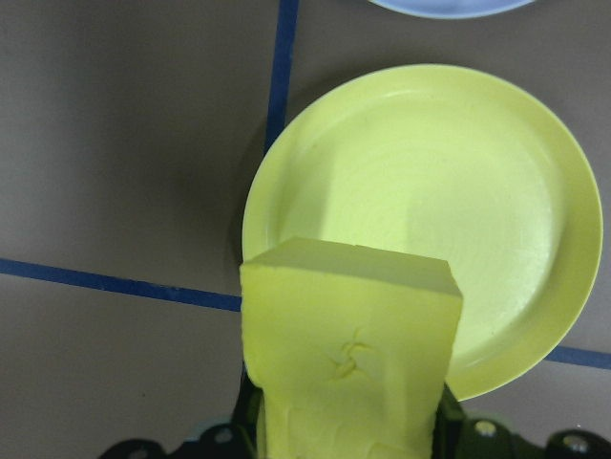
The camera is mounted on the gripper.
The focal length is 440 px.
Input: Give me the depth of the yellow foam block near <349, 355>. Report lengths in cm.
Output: The camera is 12.5 cm from the yellow foam block near <349, 355>.
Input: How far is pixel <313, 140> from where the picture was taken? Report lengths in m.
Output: Maybe 0.233 m.
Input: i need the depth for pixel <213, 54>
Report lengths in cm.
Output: I'd estimate 23.7 cm.
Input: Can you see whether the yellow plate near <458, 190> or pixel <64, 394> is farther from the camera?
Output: The more distant is pixel <64, 394>.
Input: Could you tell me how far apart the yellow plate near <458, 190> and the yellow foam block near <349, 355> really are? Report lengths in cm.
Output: They're about 14.0 cm apart.
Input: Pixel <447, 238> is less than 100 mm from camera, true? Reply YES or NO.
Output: NO
